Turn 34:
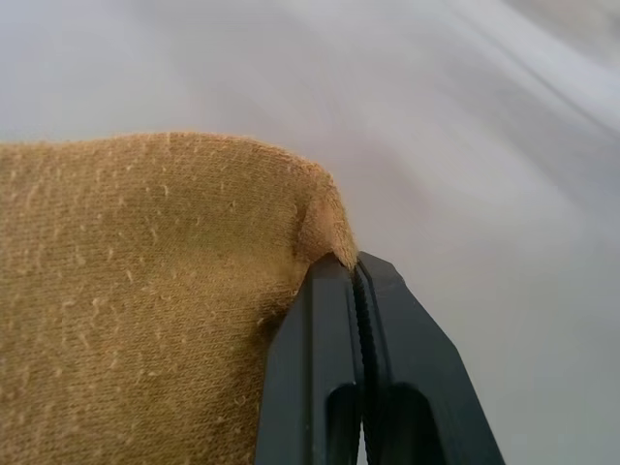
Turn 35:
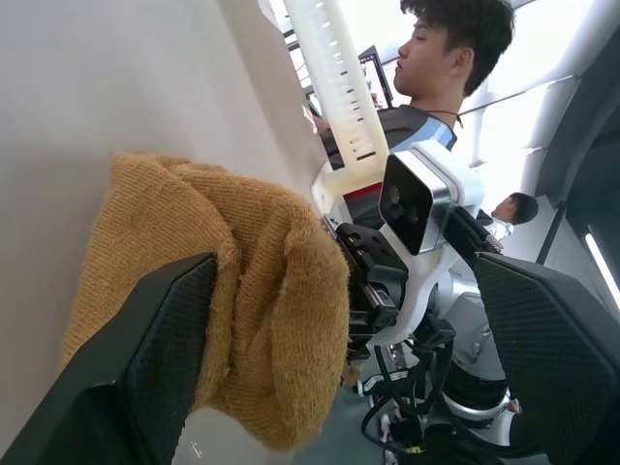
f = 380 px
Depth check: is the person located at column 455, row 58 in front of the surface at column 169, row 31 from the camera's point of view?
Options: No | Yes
No
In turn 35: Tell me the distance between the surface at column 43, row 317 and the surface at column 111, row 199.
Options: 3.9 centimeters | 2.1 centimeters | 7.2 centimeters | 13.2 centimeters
3.9 centimeters
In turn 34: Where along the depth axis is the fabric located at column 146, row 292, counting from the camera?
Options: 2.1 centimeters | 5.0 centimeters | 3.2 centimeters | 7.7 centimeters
7.7 centimeters
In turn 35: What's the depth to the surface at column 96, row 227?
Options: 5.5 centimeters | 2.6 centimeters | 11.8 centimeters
11.8 centimeters
